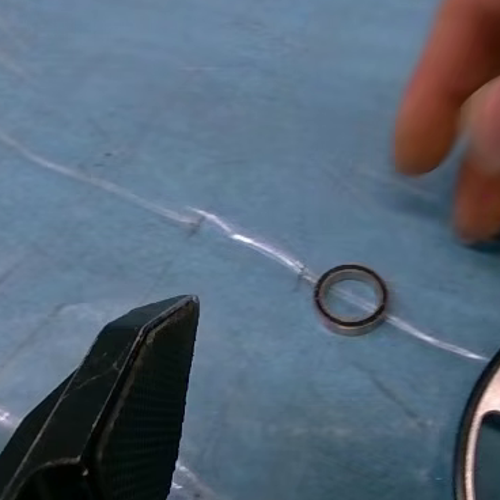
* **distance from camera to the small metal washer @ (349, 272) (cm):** 15.0
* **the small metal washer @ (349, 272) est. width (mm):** 20
